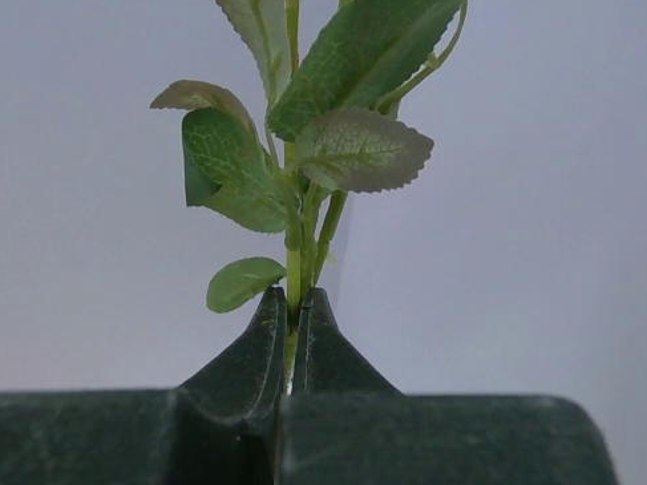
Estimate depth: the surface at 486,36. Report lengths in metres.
approximately 0.423m
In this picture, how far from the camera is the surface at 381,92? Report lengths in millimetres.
approximately 107mm
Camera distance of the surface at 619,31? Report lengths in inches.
approximately 14.8in
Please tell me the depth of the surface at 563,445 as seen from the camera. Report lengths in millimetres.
approximately 32mm
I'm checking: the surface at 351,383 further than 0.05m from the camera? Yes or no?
yes
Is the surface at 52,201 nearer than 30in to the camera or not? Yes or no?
yes
